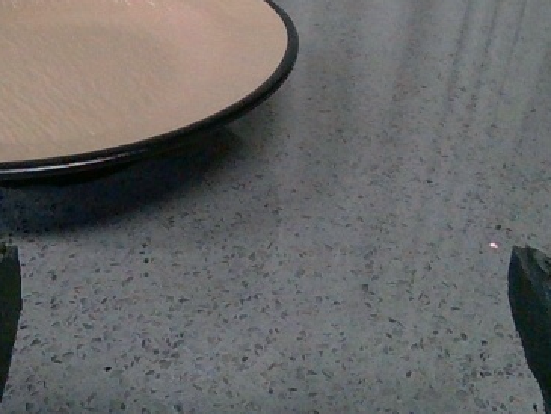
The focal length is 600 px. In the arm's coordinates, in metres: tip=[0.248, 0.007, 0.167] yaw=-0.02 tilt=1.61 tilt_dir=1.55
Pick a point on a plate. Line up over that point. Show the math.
Plate: at (6, 68)
Going straight down, the gripper lands: below the image
Gap right in the image: about -0.104 m
Gap up in the image: about 0.190 m
Image right, in the arm's axes = (cos(yaw), sin(yaw)) = (cos(-0.02), sin(-0.02)) = (1.000, -0.020)
Image up, in the arm's axes = (-sin(yaw), cos(yaw)) = (0.020, 1.000)
Move = gap right * image right + gap up * image up = -0.104 * (1.000, -0.020) + 0.190 * (0.020, 1.000) = (-0.100, 0.192) m
Goal = tip + move = (0.248, 0.007) + (-0.100, 0.192) = (0.148, 0.199) m
Length of the move = sqrt((-0.100)^2 + 0.192^2) = 0.216 m
Lined up to begin with (within 0.02 m)? 0.216 >= 0.02, so no
